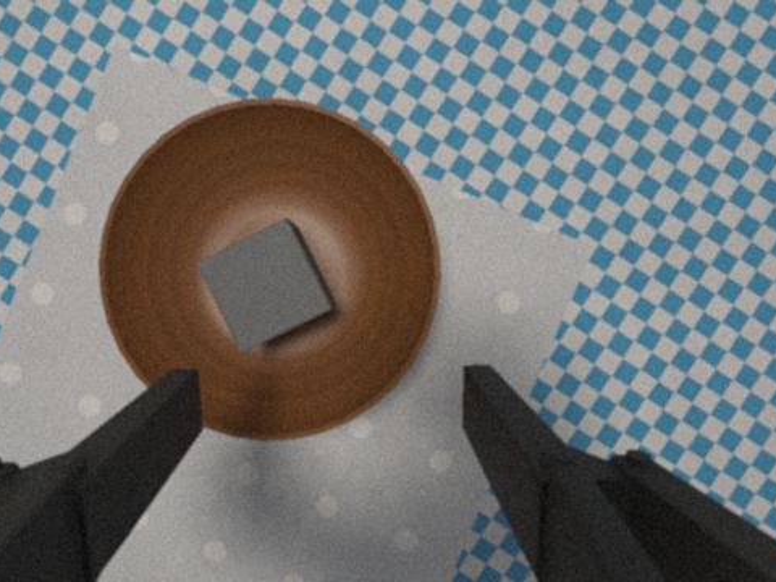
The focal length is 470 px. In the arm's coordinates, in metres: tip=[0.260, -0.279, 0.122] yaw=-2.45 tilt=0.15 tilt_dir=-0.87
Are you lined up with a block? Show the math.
Block: pixel (265, 283)
Where the gripper would land: (342, 351)
Gap right in the picture ≈ -0.034 m
Gap up in the picture ≈ 0.039 m
Picture right, in the arm's axes = (cos(yaw), sin(yaw)) = (cos(-2.45), sin(-2.45)) = (-0.770, -0.638)
Picture up, in the arm's axes = (-sin(yaw), cos(yaw)) = (0.638, -0.770)
Move = gap right * picture right + gap up * picture up = -0.034 * (-0.770, -0.638) + 0.039 * (0.638, -0.770) = (0.051, -0.008) m
Target = tip + move = (0.260, -0.279) + (0.051, -0.008) = (0.311, -0.287) m
Length of the move = sqrt(0.051^2 + (-0.008)^2) = 0.052 m
Lined up (within 0.02 m)? 0.052 >= 0.02, so no
